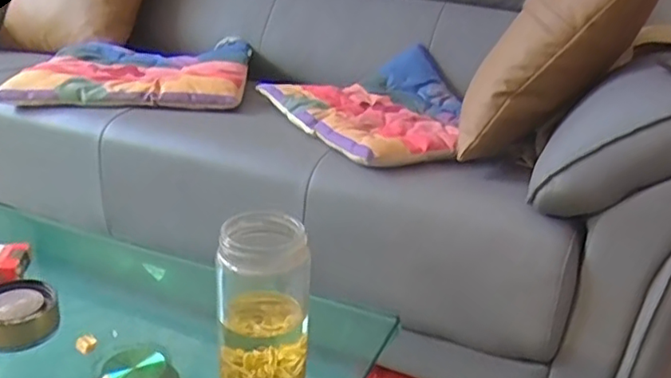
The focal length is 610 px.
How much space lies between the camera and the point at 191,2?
1.467 meters

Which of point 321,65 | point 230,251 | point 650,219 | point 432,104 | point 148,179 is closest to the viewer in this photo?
point 230,251

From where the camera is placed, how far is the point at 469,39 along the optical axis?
4.049 ft

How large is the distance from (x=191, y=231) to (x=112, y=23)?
68.6 cm

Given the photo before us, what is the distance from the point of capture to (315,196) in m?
0.945

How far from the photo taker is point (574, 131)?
89.7 cm

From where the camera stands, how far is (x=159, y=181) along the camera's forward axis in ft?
3.324

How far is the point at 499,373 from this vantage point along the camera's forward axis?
0.955m

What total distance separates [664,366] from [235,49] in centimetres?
114.8

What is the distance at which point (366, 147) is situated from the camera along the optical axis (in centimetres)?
91.6

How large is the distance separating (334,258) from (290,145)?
206 mm

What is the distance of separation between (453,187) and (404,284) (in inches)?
7.22

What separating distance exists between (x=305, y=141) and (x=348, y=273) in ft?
0.758

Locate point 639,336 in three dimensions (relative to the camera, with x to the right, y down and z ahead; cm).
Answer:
(43.2, 20.9, 85.5)

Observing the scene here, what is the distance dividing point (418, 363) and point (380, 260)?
0.687 feet

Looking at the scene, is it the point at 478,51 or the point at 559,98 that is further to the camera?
the point at 478,51

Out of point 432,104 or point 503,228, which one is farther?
point 432,104

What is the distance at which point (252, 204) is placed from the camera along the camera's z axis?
982 mm

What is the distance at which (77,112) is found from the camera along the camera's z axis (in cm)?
113.8

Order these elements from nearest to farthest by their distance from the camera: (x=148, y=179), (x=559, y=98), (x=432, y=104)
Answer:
(x=559, y=98), (x=148, y=179), (x=432, y=104)

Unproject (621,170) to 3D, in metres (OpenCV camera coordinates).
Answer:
(0.365, -0.024, 0.774)

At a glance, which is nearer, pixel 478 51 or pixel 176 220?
pixel 176 220

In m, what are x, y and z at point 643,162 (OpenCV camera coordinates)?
(0.384, -0.033, 0.755)
